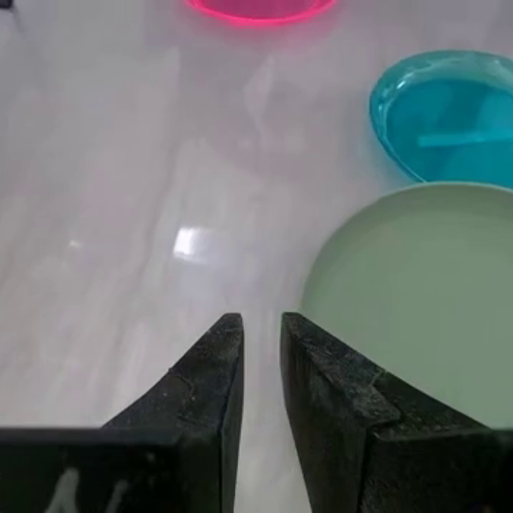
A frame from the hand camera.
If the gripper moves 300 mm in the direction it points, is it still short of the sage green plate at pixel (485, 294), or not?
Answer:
no
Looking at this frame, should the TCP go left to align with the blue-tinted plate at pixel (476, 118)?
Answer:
no
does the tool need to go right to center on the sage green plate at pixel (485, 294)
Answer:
yes
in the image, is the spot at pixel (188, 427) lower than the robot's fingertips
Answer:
Yes.
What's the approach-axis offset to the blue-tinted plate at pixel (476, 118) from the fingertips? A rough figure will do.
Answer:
257 mm more.
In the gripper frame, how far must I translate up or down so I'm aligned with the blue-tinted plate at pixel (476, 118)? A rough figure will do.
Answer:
Around 39 mm up, I think.
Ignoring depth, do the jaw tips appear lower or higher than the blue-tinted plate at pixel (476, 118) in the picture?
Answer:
The jaw tips are lower in the picture.
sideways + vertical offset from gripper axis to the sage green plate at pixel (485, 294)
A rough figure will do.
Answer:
Shift 137 mm right and 50 mm down.
